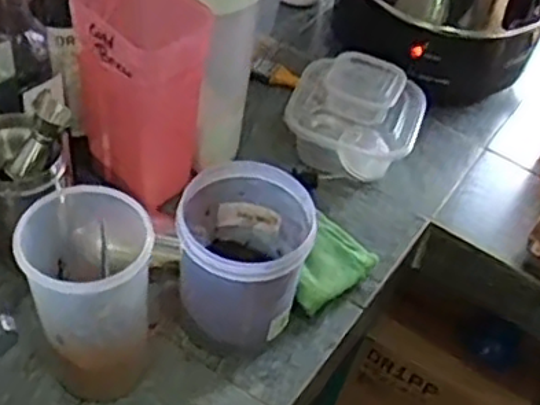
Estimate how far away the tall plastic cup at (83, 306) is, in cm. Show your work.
Edges: (83, 186), (83, 399)
Real size ~ 17.9 cm
Size in pixels = 399 - 186 = 213 px
Focal length ~ 780 px
Distance from the camera = focal length * real size / size in pixels = 780 * 17.9 / 213 = 65.5 cm
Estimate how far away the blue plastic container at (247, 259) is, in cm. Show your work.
Edges: (246, 161), (247, 355)
Real size ~ 17.8 cm
Size in pixels = sqrt((247 - 246)**2 + (355 - 161)**2) = 194 px
Distance from the camera = focal length * real size / size in pixels = 780 * 17.8 / 194 = 71.6 cm
